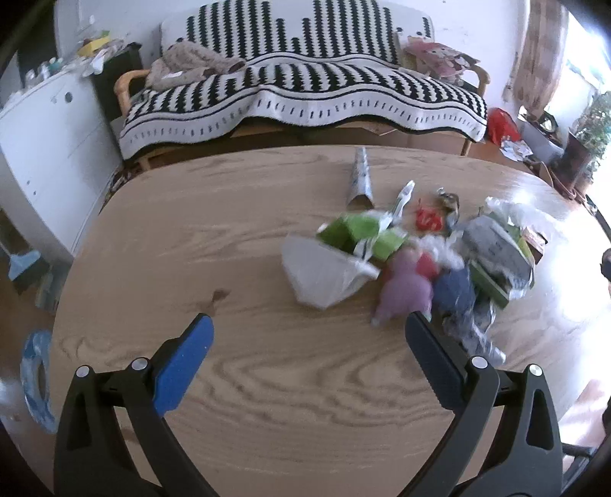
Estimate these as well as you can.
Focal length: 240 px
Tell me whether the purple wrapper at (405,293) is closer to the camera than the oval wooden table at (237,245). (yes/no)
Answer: Yes
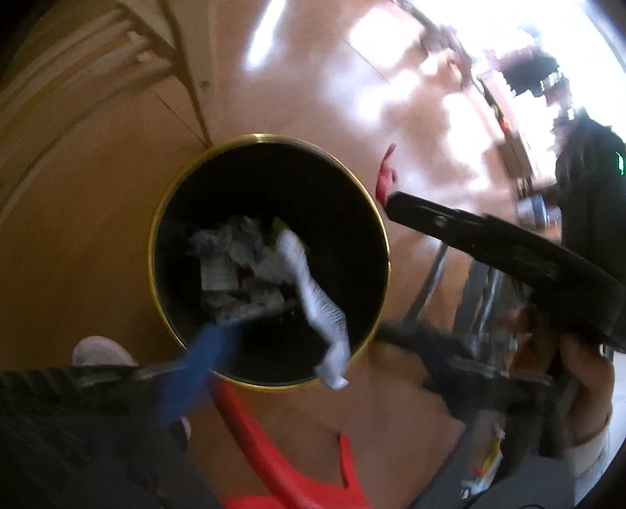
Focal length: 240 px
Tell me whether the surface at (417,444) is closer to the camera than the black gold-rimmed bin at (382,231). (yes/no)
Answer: No
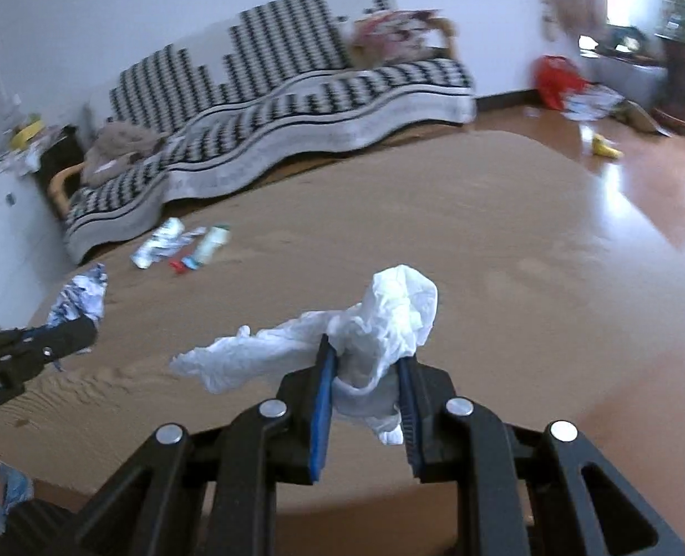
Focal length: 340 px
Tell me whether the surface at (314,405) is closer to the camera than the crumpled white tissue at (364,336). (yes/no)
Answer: Yes
